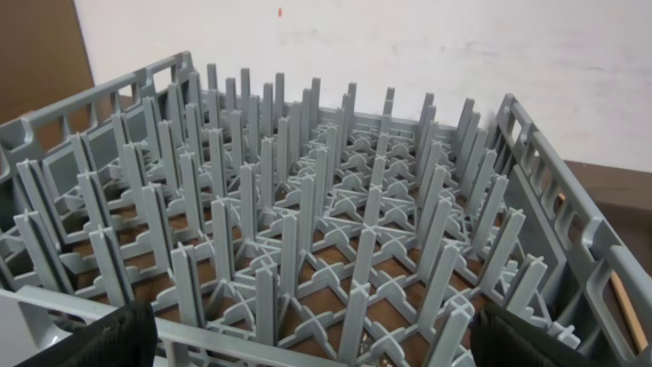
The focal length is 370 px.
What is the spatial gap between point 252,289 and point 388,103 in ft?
1.232

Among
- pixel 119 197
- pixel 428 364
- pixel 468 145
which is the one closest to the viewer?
pixel 428 364

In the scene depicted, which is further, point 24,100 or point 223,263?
point 24,100

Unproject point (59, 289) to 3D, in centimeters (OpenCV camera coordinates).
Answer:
(-19.2, 7.7, 25.8)

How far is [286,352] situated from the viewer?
0.512 feet

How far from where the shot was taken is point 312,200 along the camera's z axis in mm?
312

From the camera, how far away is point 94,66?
635 mm

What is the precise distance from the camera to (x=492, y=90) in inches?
21.65

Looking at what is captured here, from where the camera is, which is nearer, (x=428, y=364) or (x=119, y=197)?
(x=428, y=364)

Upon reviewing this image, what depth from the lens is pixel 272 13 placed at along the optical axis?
548 millimetres

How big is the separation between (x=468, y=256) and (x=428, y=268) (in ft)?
0.211

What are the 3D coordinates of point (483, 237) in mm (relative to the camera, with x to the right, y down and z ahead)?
(148, 51, 351)

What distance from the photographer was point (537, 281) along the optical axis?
23.7 cm

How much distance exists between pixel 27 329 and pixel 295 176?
0.989 feet

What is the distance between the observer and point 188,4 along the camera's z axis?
56.0 cm

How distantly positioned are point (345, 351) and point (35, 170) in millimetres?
272

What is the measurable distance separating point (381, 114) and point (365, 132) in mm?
51

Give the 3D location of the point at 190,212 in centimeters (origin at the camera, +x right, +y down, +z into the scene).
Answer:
(-12.4, 2.6, 33.4)

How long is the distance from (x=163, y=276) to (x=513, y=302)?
0.266 metres

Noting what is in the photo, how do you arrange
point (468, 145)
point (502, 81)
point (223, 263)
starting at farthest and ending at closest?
1. point (502, 81)
2. point (468, 145)
3. point (223, 263)

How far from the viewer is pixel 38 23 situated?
1.752 ft

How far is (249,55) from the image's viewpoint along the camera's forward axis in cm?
58.2

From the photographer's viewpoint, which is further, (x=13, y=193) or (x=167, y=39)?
(x=167, y=39)
